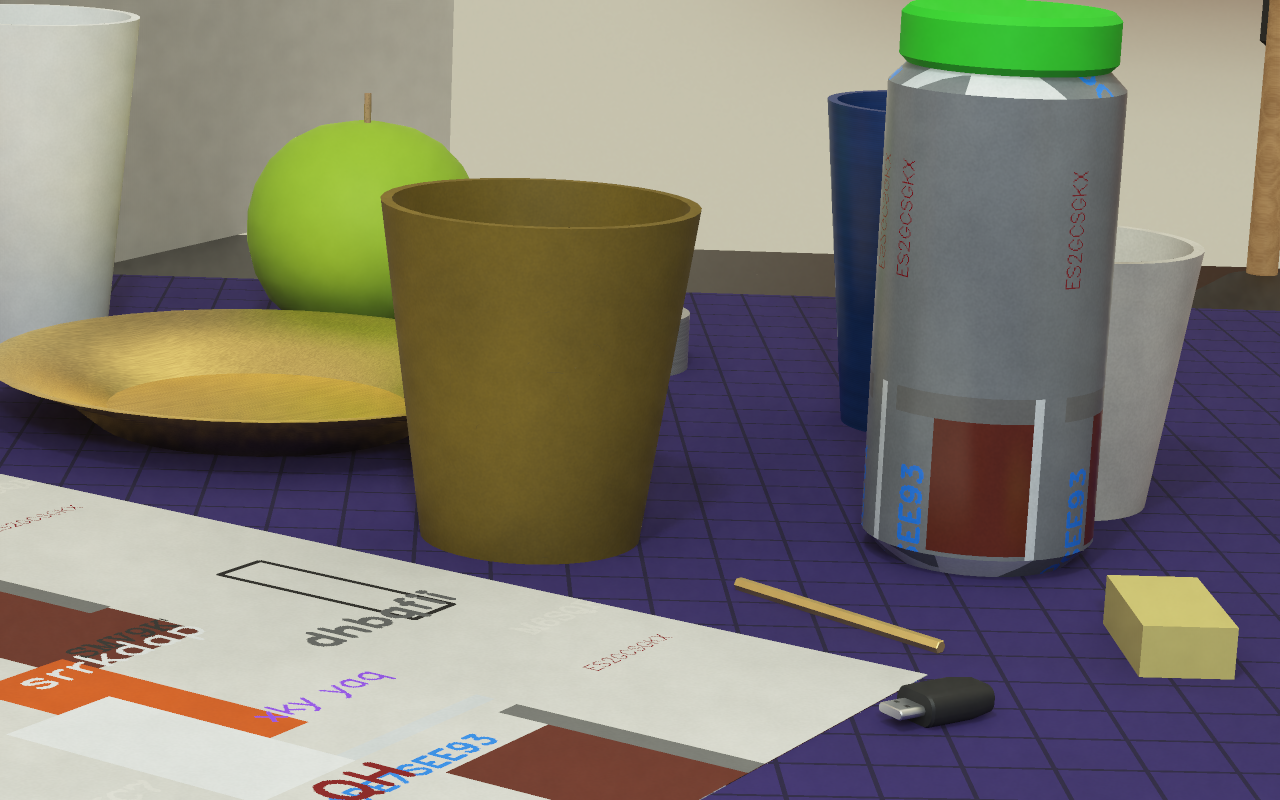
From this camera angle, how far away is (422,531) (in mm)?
803

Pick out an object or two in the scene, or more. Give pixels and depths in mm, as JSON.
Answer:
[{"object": "cup", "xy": [535, 358], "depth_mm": 764}]

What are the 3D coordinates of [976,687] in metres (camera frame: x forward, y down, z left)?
(0.673, 0.065, -0.076)

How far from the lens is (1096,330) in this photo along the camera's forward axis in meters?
0.783

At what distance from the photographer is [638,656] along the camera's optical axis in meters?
0.709

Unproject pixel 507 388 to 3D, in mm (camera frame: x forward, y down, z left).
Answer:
(767, -3, 34)

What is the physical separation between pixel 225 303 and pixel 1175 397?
0.350 metres

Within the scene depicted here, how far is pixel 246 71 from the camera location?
532.2 cm

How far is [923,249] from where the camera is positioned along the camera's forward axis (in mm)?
774

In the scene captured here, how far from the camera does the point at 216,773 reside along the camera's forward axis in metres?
0.619

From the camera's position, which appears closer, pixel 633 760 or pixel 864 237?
pixel 633 760

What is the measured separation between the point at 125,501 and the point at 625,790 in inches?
10.08

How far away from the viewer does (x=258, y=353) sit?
3.236ft

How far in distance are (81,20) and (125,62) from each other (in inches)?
1.88

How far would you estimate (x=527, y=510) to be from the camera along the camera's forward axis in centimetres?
77.8

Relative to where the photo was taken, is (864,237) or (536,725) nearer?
(536,725)

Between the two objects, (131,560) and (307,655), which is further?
(131,560)

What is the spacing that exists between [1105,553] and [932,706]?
169 millimetres
